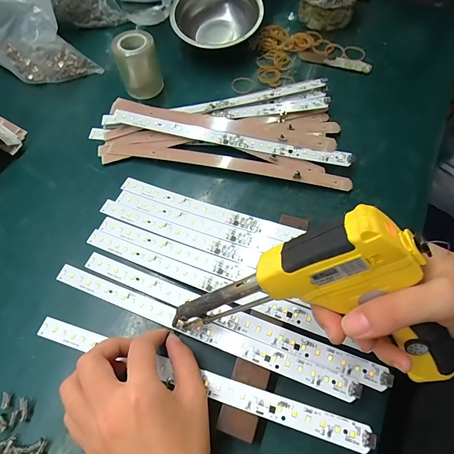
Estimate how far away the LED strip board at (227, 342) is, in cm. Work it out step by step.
Edge pixels: (60, 271), (360, 394)
Physical size: about 28.1 cm
Size in pixels = sqrt((360 - 60)^2 + (394 - 271)^2) = 324 px
Focal length: about 330 px
Depth = focal length * physical size / size in pixels = 330 * 28.1 / 324 = 28.6 cm
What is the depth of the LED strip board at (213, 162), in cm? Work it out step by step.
Edge pixels: (114, 145), (349, 180)
Physical size: about 27.4 cm
Size in pixels = sqrt((349 - 114)^2 + (180 - 145)^2) = 238 px
Depth = focal length * physical size / size in pixels = 330 * 27.4 / 238 = 38.0 cm
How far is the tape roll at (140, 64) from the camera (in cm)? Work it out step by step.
Edge pixels: (130, 30), (147, 99)
Physical size: about 9.2 cm
Size in pixels = sqrt((147 - 130)^2 + (99 - 30)^2) = 71 px
Depth = focal length * physical size / size in pixels = 330 * 9.2 / 71 = 42.8 cm
